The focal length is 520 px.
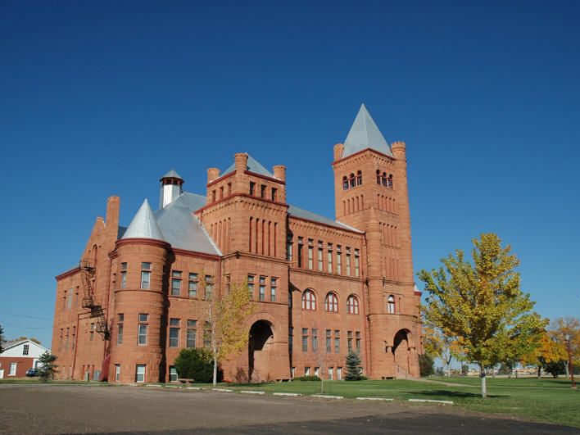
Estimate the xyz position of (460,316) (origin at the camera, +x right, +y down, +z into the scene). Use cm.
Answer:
(802, 466, 2460)

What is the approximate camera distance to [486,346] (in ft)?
79.5

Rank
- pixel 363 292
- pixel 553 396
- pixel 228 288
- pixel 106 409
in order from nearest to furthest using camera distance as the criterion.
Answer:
1. pixel 106 409
2. pixel 553 396
3. pixel 228 288
4. pixel 363 292

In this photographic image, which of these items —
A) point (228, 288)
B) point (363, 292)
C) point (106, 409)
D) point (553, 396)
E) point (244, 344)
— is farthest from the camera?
point (363, 292)

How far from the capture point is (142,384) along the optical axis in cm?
3589

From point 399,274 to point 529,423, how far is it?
42.1m

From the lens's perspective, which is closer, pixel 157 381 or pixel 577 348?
pixel 157 381

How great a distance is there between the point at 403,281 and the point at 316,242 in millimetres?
12101

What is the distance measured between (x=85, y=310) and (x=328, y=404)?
109 ft

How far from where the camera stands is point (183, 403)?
21042 mm

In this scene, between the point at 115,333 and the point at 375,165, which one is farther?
the point at 375,165

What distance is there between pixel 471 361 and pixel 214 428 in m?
15.5

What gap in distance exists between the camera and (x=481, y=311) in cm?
2379

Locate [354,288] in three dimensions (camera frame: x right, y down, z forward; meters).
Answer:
(6.73, 7.46, 54.78)

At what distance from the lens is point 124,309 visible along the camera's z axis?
128 ft

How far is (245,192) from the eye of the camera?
45732 millimetres

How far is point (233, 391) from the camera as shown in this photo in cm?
2911

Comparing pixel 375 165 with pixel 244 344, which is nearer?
pixel 244 344

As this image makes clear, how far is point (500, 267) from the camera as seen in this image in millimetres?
24750

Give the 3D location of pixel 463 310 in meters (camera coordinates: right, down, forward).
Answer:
(8.04, 4.30, 24.32)

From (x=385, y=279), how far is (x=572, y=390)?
23.4 metres

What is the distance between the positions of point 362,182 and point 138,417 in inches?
1797

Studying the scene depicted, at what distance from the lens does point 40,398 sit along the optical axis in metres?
22.4
